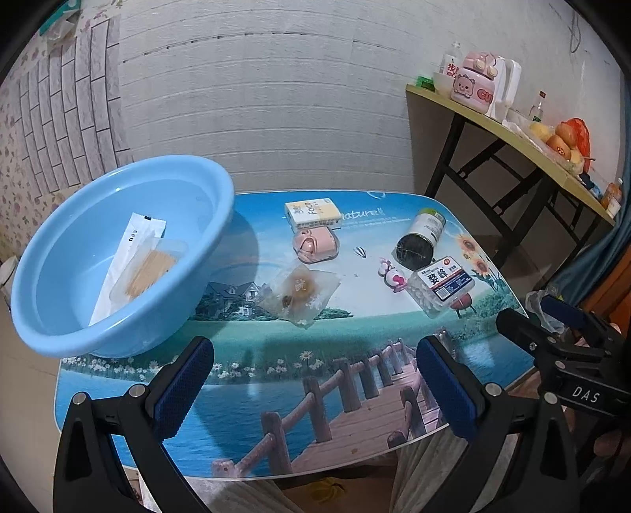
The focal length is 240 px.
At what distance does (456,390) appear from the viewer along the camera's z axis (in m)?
0.07

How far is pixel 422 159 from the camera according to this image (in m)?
0.81

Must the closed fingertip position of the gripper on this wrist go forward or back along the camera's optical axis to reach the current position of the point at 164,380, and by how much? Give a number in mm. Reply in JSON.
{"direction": "back", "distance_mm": 64}

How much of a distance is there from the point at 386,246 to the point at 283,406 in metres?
0.23

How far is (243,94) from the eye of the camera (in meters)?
0.54

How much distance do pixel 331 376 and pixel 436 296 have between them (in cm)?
12.9

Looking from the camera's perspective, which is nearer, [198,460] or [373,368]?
[198,460]

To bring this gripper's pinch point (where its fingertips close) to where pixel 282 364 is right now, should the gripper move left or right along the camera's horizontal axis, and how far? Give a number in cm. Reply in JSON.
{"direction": "left", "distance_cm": 2.7}

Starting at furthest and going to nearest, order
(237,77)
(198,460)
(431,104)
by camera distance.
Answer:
(431,104), (237,77), (198,460)

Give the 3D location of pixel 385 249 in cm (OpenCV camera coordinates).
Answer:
(8.9, -2.3, 30.0)

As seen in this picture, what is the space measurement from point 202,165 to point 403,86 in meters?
0.72

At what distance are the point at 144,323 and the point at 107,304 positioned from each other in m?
0.12

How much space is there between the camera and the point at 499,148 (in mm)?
545

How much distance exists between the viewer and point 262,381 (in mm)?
175

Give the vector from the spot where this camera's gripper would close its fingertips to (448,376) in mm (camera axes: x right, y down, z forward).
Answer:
(49, 5, -58)

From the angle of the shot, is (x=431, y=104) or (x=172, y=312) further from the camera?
(x=431, y=104)

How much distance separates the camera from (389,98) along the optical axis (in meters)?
0.61

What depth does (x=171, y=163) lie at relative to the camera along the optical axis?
0.766ft

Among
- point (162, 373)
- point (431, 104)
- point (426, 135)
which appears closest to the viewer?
point (162, 373)

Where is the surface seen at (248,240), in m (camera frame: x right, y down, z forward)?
(-0.081, -0.033, 0.285)

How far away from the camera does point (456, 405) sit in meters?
0.06

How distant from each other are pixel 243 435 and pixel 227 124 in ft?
2.47

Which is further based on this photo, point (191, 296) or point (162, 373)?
point (191, 296)

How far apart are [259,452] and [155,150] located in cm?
84.2

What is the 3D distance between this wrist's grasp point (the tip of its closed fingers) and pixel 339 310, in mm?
102

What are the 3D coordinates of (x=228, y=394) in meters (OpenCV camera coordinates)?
(-0.067, 0.099, 0.163)

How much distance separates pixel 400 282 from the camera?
0.798ft
